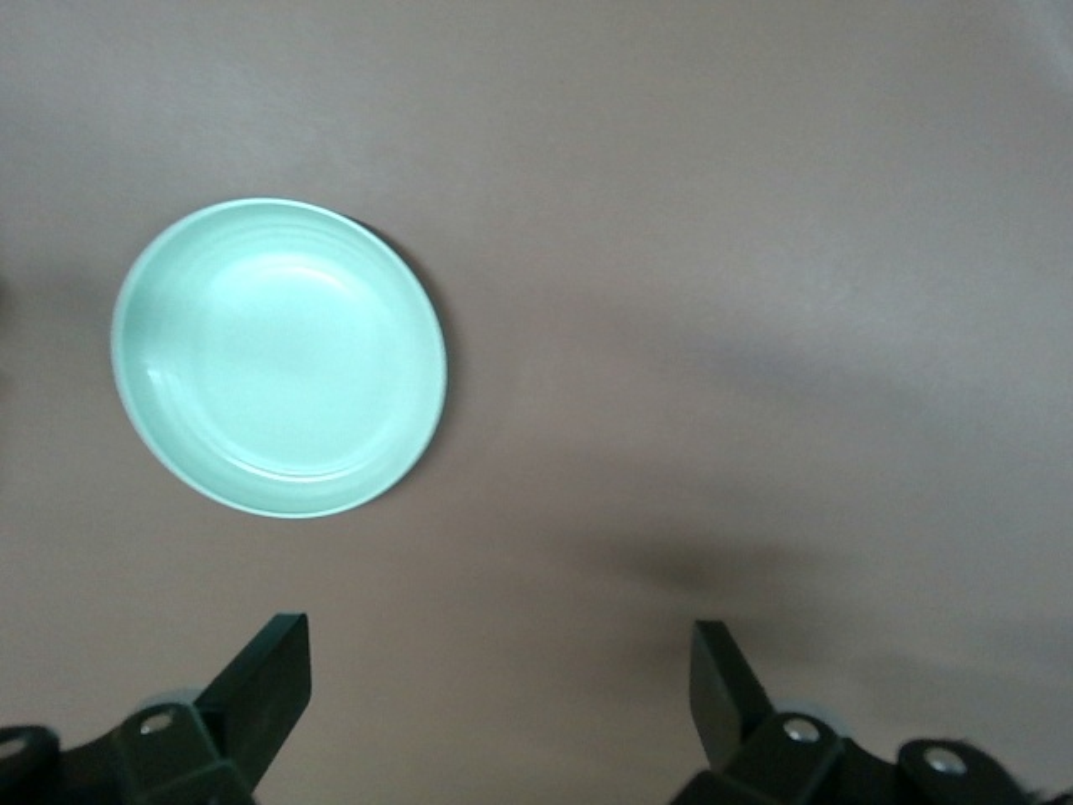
the mint-green plate real width:
202 mm
the mint-green plate camera depth:
416 mm
